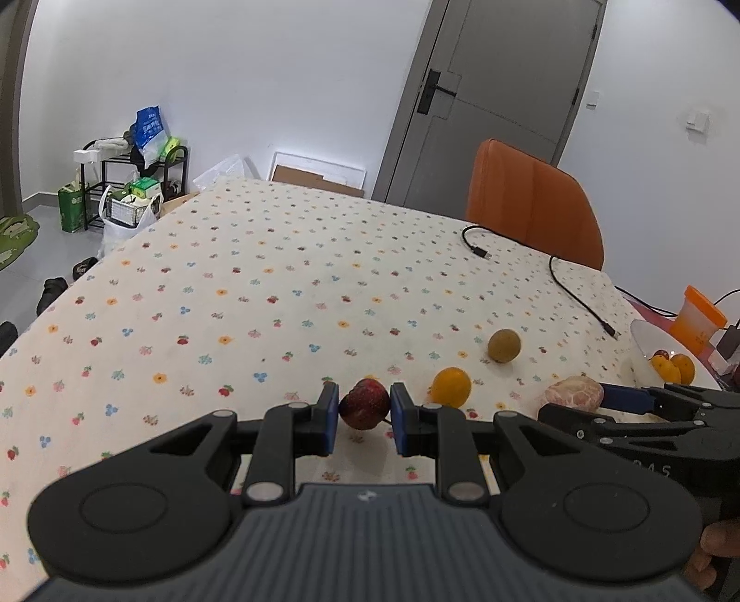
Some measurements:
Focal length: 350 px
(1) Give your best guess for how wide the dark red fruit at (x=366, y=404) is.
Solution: 2.2cm
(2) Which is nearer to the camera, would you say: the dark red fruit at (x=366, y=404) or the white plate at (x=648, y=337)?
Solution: The dark red fruit
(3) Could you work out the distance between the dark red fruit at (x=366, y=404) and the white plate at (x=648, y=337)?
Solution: 39.5cm
